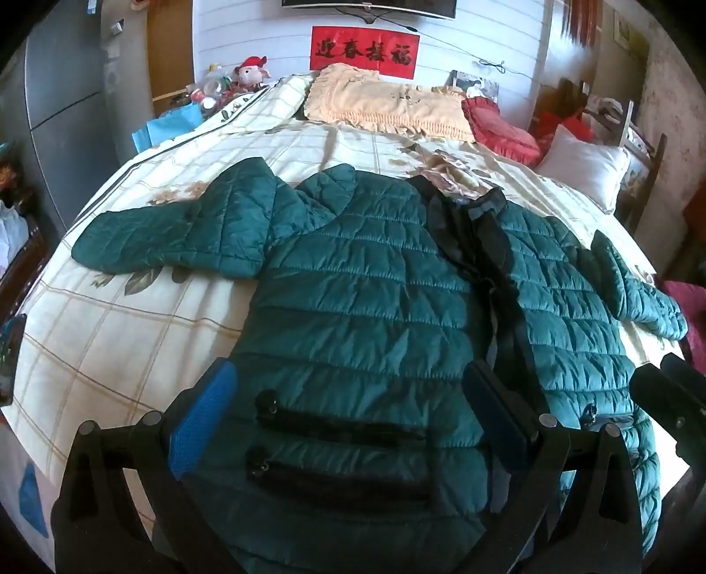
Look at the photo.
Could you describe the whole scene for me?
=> A green quilted jacket is spread out on a bed with a pale patterned cover, and dark gripper jaws reach in from the bottom. Pillows and cushions sit toward the far end of the bed, near a white wall with a red sign. Other household belongings are gathered around the sides of the room.
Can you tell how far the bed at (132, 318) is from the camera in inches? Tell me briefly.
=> It's about 9 inches away.
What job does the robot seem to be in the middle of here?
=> Handling or folding clothing
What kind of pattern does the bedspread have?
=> It has a plaid pattern of thin crossing lines on a pale background, with some leafy and floral designs.
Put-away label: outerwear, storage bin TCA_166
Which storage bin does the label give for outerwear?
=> The label gives storage bin TCA_166 for outerwear.
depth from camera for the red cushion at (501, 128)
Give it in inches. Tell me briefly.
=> That's 33 inches.
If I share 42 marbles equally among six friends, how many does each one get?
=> Seven marbles each
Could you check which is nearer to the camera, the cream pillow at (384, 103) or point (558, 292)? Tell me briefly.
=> That would be point (558, 292).
